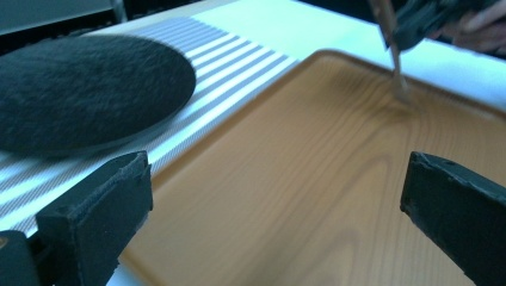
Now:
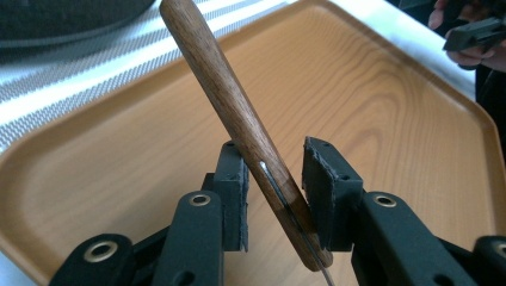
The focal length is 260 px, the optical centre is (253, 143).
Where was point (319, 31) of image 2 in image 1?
[327, 79]
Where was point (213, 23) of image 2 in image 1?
[236, 95]
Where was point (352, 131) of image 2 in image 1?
[361, 159]
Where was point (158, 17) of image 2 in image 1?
[197, 100]
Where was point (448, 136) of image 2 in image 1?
[469, 148]
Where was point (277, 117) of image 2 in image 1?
[292, 158]
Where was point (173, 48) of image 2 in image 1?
[210, 120]
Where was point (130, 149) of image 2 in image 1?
[185, 198]
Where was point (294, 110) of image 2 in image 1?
[306, 150]
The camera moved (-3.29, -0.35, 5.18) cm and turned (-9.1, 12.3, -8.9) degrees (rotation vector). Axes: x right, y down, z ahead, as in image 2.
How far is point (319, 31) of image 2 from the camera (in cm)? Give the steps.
Same point in image 1: (327, 79)
Lens distortion: small
Without the rotation = (327, 79) rotated by (9.1, -12.3, 8.9) degrees = (284, 45)
Parallax in x = 284 − 319 = -35 px
Pixels from centre = 284 − 253 = 31 px
Depth = (focal length × move right − pixels from centre × move ahead) ÷ parallax = (260 × (-3.29) − 31 × 5.18) ÷ (-35) = (-855.4 − 160.58) ÷ (-35) = -1015.98 ÷ (-35) = 29.0 cm
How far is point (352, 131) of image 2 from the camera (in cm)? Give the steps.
Same point in image 1: (361, 159)
Lens distortion: small
Without the rotation = (361, 159) rotated by (9.1, -12.3, 8.9) degrees = (300, 129)
Parallax in x = 300 − 352 = -52 px
Pixels from centre = 300 − 253 = 47 px
Depth = (focal length × move right − pixels from centre × move ahead) ÷ parallax = (260 × (-3.29) − 47 × 5.18) ÷ (-52) = (-855.4 − 243.46) ÷ (-52) = -1098.86 ÷ (-52) = 21.1 cm
